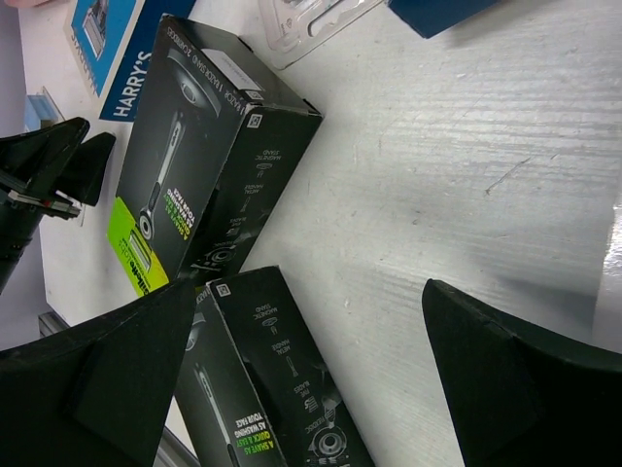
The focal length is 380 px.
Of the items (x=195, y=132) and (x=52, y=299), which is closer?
(x=195, y=132)

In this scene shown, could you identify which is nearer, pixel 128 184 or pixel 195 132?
pixel 195 132

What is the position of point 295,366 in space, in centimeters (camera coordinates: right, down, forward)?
(-0.8, 7.7, 22.0)

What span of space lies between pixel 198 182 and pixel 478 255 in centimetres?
14.6

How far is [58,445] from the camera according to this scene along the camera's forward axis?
72mm

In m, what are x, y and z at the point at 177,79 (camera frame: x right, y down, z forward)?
(-0.073, -0.085, 0.211)

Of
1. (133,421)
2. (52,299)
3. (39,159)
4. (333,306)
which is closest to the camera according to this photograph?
(133,421)

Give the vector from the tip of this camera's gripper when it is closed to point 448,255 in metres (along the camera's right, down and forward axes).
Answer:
(0.067, -0.008, 0.027)

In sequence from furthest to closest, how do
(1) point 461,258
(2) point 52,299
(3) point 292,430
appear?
(2) point 52,299 → (3) point 292,430 → (1) point 461,258

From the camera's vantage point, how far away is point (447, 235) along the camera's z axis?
0.176 m

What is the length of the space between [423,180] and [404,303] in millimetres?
62

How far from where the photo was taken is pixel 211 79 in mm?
190

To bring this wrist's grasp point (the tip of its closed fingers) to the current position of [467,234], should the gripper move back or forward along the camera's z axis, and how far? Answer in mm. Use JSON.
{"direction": "forward", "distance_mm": 20}

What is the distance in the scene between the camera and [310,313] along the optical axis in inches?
9.46

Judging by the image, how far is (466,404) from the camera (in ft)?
0.347

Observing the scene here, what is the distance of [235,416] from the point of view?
215mm

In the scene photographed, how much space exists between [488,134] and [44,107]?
578 millimetres

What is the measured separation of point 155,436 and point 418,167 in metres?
0.150

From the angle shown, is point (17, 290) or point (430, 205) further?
point (17, 290)

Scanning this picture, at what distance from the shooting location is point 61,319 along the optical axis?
2.168ft

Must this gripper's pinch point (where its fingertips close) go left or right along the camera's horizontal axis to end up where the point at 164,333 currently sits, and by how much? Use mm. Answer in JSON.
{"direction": "left", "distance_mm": 42}

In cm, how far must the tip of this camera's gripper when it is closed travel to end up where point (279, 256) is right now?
10.6

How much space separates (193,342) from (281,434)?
0.078 m

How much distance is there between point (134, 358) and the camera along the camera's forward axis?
10.0 cm

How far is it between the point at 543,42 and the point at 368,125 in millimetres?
80

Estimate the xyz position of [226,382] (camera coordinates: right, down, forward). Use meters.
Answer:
(-0.046, 0.085, 0.216)

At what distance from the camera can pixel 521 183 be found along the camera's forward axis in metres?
0.152
